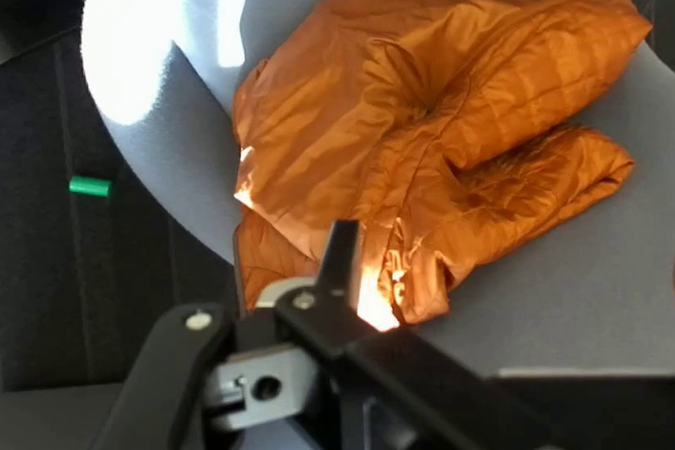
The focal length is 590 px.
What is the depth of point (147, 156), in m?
0.710
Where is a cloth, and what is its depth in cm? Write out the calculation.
Position in the image: (367, 120)
Opposite edges: (238, 165), (610, 140)
Span in pixels = √((610 − 238)² + (165 − 140)²) = 373 px
True span ≈ 40.7 cm
Distance from the camera = focal length × true span / span in pixels = 590 × 40.7 / 373 = 64.4 cm
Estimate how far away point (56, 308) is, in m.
1.098
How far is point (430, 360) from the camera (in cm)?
9.1
